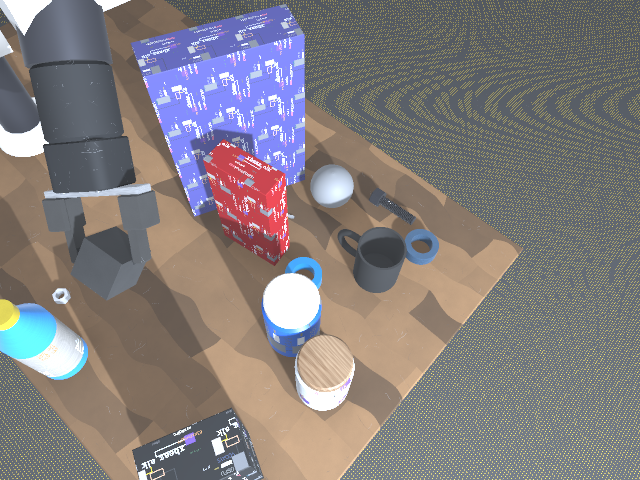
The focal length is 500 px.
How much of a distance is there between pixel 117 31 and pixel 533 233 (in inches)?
58.51

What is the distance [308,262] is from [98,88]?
1.329 feet

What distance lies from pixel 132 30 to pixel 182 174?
0.47 meters

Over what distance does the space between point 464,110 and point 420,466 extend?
4.595ft

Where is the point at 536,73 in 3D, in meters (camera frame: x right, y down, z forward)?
(0.958, -0.737, 2.211)

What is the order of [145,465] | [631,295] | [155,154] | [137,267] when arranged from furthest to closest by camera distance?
[631,295]
[155,154]
[145,465]
[137,267]

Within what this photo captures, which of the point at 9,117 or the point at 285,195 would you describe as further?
the point at 9,117

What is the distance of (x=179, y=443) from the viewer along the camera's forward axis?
467 millimetres

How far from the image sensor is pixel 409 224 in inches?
30.30

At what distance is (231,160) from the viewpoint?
0.60m

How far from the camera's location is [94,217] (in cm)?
77.2

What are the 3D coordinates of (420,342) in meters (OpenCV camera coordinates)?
(0.138, 0.141, 0.688)

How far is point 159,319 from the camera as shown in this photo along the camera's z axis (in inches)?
27.34

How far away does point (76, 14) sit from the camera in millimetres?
356

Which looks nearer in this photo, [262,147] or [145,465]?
[145,465]

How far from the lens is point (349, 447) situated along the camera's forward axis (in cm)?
62.0

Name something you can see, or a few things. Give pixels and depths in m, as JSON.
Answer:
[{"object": "bottle", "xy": [40, 340], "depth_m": 0.559}]

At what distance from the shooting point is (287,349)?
63.8 centimetres
